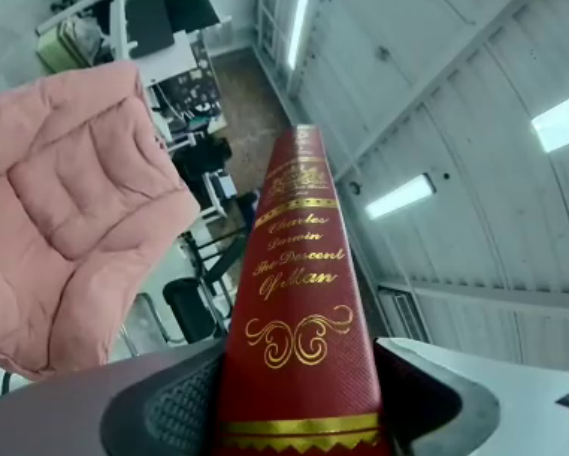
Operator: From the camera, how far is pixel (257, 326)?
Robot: 9.4 cm
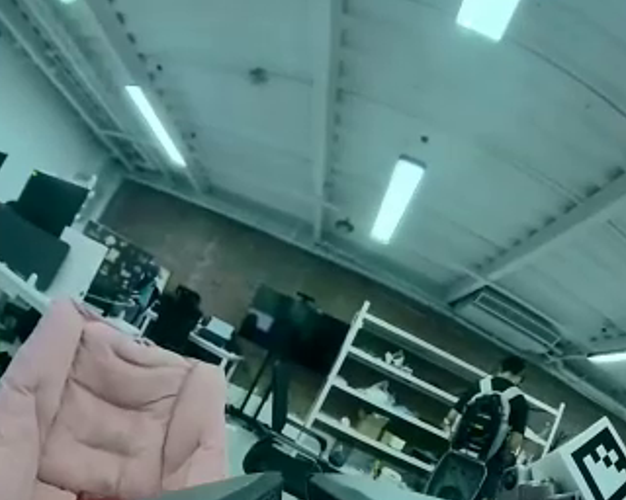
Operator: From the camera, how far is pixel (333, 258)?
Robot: 394.0 cm
